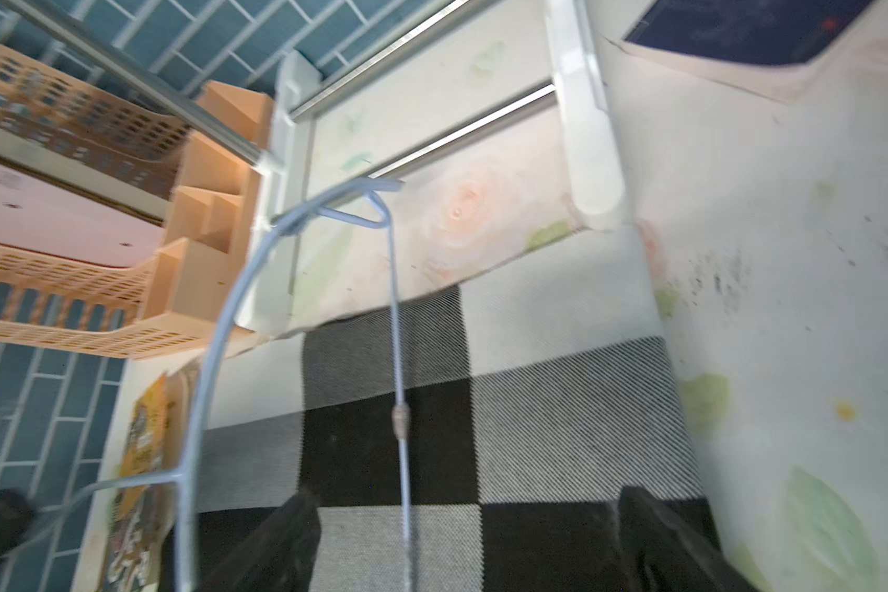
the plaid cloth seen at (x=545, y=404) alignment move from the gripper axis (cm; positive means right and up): (+5.4, -6.5)
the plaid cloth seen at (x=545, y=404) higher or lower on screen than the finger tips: higher
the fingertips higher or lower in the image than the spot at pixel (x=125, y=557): higher
